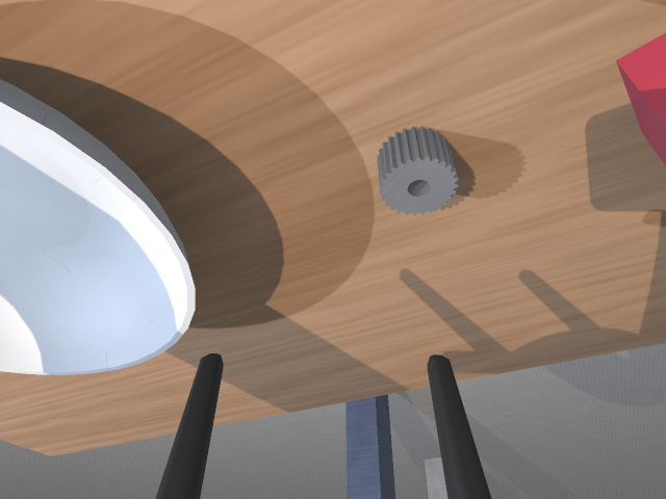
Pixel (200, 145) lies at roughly 18.1 cm from the camera.
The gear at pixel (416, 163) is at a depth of 16.5 cm.
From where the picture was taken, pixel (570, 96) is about 16.5 cm away.
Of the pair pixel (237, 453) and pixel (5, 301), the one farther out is pixel (237, 453).
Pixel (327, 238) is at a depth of 22.3 cm.
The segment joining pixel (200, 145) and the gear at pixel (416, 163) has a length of 8.3 cm.
